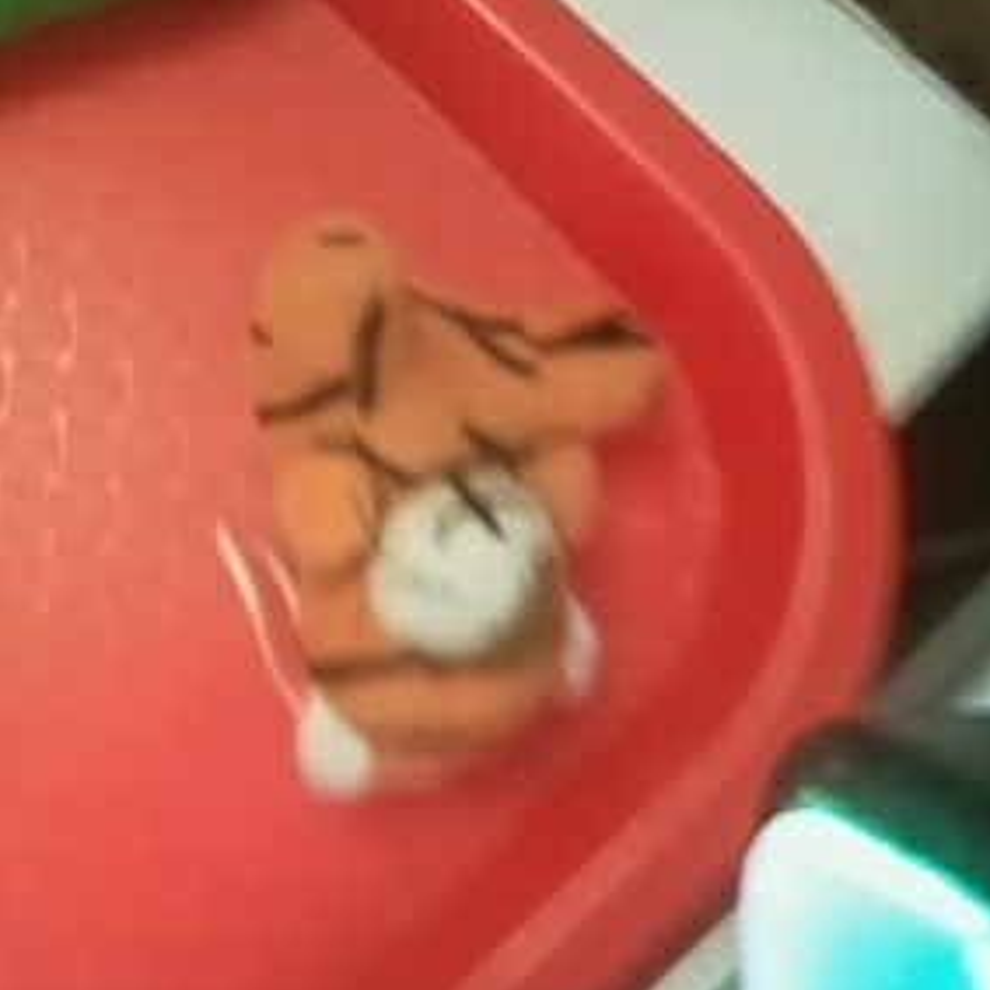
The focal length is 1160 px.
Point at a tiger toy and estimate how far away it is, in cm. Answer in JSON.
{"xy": [435, 421], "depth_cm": 12.3}
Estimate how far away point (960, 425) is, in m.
0.154
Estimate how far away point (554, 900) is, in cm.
13.1
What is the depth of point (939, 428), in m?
0.154
